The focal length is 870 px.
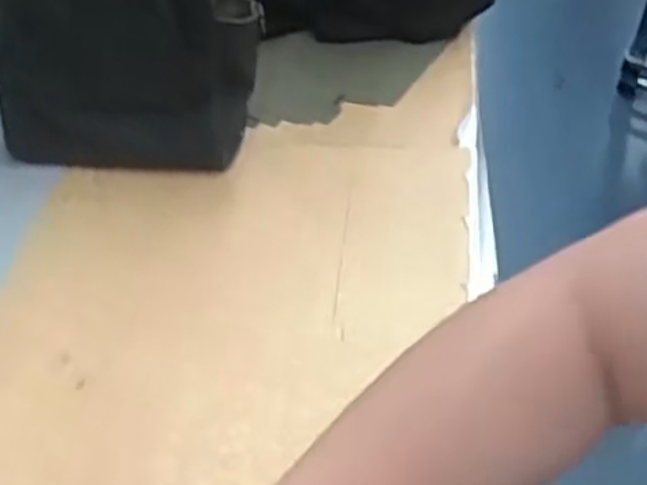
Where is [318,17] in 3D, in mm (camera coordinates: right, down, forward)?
(-7, -284, 1090)

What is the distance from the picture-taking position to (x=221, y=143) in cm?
87.0

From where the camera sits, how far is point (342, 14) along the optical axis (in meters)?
1.074

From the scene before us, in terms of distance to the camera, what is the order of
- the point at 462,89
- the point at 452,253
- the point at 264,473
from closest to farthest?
the point at 264,473 → the point at 452,253 → the point at 462,89

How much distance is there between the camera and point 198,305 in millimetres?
744

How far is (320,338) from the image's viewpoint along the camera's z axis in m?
0.725

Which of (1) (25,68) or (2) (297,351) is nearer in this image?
(2) (297,351)

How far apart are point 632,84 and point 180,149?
1.689 meters

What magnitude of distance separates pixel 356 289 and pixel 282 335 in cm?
7.9

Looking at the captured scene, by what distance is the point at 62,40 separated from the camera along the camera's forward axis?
83.0 centimetres

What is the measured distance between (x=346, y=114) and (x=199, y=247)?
265 millimetres

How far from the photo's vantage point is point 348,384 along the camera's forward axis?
0.697 metres

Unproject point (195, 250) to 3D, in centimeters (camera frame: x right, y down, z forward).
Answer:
(-11.5, 0.7, 78.7)

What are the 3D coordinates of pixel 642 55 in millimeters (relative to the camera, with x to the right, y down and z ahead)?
(893, -523, 2435)

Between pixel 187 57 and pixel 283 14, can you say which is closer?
pixel 187 57

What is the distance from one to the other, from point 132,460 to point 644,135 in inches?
76.83

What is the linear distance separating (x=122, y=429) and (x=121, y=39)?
369 mm

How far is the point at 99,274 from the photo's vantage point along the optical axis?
779mm

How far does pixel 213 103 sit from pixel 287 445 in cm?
35.1

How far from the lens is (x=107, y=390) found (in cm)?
69.1

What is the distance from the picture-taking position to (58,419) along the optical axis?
67.7cm

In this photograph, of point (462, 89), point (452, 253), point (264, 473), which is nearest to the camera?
point (264, 473)
